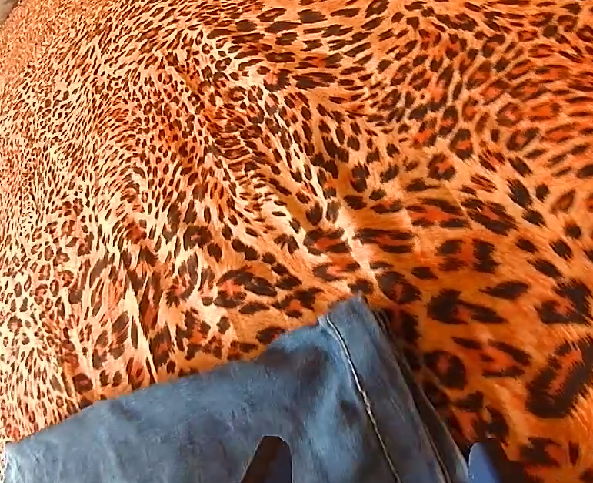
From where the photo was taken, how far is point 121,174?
316mm

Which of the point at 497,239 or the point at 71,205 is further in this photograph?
the point at 71,205

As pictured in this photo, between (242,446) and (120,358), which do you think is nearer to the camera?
(242,446)

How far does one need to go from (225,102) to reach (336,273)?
5.59 inches

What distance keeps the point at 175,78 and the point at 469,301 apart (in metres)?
0.26

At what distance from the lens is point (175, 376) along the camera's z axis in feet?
0.77

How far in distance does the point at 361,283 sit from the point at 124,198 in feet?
0.61

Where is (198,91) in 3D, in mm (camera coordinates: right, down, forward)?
(-67, -100, 300)

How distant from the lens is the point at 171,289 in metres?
0.25

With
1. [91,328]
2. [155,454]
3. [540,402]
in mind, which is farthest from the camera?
[91,328]

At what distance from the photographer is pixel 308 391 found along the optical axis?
0.583 feet

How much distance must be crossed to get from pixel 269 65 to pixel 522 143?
154 millimetres

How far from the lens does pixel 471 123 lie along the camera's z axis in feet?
0.65

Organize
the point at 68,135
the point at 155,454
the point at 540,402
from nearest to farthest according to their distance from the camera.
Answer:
the point at 540,402 → the point at 155,454 → the point at 68,135

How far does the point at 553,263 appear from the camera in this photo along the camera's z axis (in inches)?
6.25

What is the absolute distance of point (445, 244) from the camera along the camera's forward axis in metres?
0.18

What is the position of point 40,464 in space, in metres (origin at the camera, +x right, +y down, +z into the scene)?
(-0.179, 0.137, 0.258)

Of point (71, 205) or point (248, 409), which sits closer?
point (248, 409)

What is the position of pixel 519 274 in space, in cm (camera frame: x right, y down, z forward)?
(8.4, 1.1, 16.4)

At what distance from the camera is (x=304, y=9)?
0.28m

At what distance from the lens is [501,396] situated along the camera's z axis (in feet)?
0.50

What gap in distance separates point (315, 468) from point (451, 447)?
52 mm

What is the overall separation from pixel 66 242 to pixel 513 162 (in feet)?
1.01
